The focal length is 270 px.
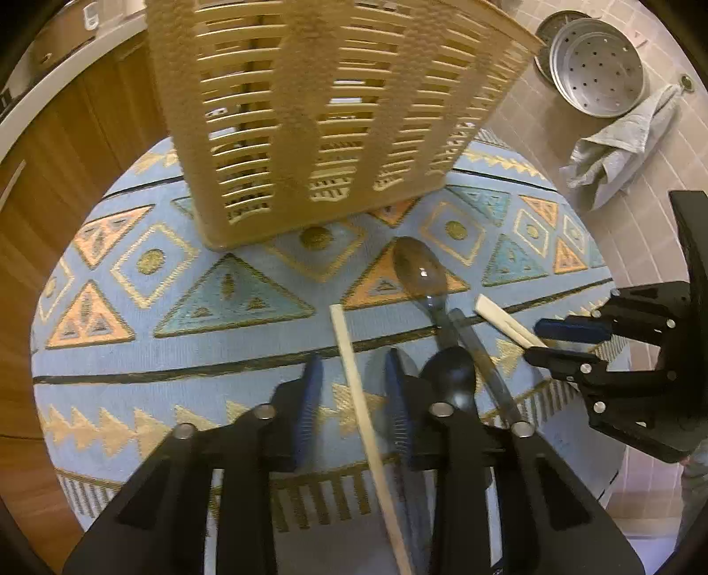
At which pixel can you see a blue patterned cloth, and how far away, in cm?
[177,310], 12.2 cm

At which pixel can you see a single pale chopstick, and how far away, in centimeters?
(348, 345), 13.7 centimeters

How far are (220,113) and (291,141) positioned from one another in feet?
0.107

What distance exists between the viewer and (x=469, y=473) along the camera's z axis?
2.03 inches

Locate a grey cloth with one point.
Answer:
[620, 146]

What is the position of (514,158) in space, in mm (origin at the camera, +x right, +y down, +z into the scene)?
(201, -171, 269)

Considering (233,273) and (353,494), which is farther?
(233,273)

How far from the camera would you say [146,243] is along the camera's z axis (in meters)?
0.129

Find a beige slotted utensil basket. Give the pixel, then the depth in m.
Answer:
[336,111], 0.090 m

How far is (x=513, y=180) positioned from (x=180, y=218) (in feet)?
1.024

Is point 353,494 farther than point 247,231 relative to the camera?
No

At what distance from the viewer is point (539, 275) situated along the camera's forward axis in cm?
19.7

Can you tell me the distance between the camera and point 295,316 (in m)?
0.137

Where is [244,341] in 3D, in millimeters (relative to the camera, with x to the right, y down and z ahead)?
(-54, 23, 126)

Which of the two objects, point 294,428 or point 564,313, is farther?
point 564,313

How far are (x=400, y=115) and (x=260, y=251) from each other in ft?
0.335

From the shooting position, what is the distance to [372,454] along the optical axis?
118 mm

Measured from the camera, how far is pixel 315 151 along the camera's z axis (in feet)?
0.352

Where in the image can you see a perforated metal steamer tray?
(598, 71)

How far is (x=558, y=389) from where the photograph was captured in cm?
16.0

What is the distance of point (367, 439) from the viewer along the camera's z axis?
121mm

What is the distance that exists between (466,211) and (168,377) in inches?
9.09
